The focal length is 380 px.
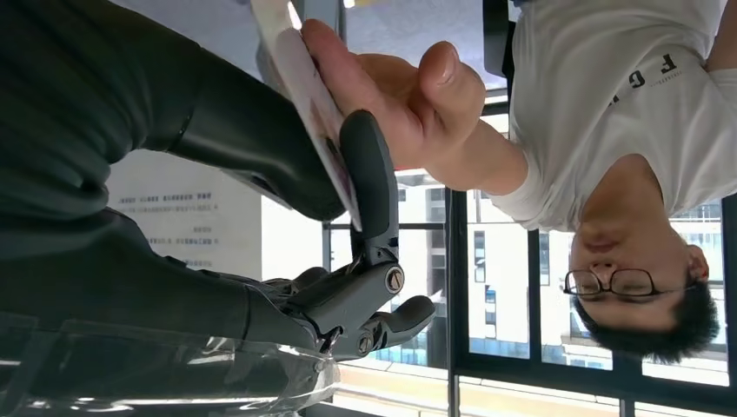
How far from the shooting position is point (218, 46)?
214.9cm

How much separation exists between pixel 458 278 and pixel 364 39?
216.9cm

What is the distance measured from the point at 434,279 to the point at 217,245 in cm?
192.4

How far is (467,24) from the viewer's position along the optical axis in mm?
2061

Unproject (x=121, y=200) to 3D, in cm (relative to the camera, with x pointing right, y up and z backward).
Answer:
(-215.0, 11.7, -324.4)

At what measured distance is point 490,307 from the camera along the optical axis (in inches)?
130.14

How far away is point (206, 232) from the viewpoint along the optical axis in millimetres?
3018

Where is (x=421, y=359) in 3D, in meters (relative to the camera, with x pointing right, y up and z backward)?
(0.508, -1.355, -3.472)

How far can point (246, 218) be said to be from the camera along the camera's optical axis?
2932mm

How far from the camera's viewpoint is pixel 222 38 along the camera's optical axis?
2072 mm

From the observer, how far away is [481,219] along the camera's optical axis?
3.37 meters

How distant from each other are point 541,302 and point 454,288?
729 millimetres

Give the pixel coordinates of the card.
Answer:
(306,82)

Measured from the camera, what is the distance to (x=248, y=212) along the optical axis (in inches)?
115.27

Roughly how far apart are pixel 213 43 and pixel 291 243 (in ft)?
5.63
